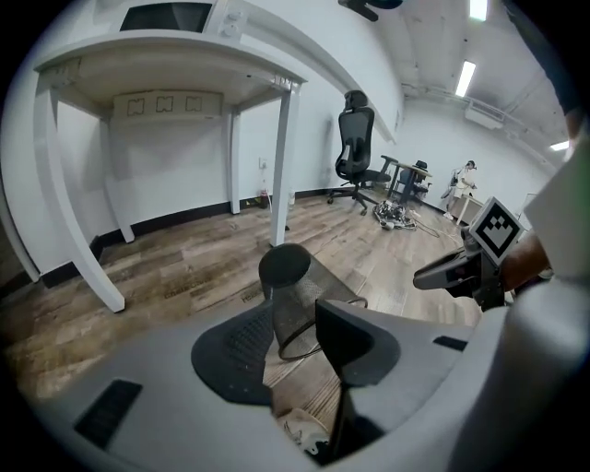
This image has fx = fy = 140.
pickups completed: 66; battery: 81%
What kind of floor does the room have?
The floor has a brown wood-plank look.
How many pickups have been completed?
66 pickups
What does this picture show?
A wide-angle view past a gripper's dark jaws shows a mesh bin lying on its side on the floor, with a white table, an office chair and a person farther back.
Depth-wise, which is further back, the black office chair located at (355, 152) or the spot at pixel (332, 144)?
The spot at pixel (332, 144).
